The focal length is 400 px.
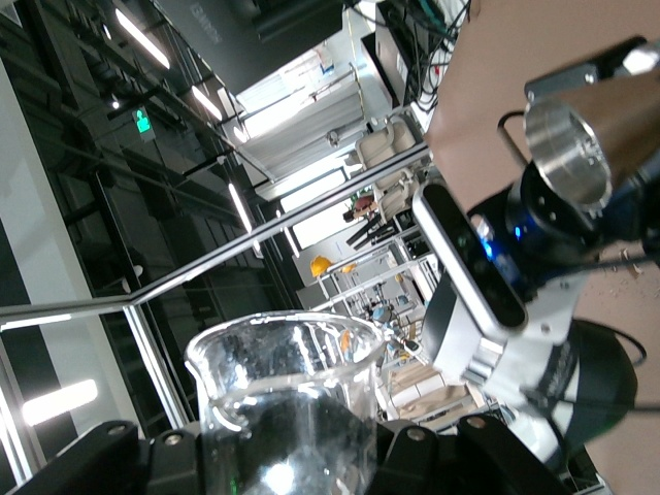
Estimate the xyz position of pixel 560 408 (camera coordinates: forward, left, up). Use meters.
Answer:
(0.280, -0.162, -0.113)

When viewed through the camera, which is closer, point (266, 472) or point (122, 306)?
point (266, 472)

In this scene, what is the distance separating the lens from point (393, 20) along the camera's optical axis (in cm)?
90.3

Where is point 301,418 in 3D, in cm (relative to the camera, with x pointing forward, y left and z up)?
(9.5, 0.7, -4.0)

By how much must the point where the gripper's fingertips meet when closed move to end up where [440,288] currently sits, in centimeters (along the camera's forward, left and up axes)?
(10.5, -8.4, 3.3)

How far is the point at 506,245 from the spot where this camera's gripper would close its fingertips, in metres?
0.140

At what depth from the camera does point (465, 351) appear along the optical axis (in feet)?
0.867

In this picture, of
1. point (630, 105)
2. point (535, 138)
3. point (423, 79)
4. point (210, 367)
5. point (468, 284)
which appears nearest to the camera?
point (210, 367)

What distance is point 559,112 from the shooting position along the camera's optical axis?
6.40 inches

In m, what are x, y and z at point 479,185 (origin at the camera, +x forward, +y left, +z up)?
(0.993, -0.365, 0.160)

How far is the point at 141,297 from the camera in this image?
138.7 cm

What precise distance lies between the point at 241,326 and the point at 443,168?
46.49 inches

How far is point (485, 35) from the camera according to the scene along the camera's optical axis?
62.1cm

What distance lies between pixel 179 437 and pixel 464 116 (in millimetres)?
895

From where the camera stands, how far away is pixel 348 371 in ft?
0.338

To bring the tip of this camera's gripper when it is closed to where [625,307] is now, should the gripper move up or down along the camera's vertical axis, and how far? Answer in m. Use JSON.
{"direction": "down", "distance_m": 0.030}

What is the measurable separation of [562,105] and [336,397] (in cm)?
14.7

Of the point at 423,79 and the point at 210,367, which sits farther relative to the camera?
the point at 423,79

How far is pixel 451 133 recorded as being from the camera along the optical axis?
100.7cm

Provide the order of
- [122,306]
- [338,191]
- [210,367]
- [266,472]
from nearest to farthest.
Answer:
[266,472] < [210,367] < [338,191] < [122,306]

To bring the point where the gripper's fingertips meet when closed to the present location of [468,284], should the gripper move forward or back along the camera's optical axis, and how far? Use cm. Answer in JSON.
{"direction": "forward", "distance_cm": 4.4}

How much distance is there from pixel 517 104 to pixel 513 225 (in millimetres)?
499

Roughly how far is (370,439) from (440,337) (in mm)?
183

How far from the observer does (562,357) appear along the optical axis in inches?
10.51

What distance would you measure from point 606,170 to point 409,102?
1066 millimetres

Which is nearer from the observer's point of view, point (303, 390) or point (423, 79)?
point (303, 390)

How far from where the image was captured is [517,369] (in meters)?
0.265
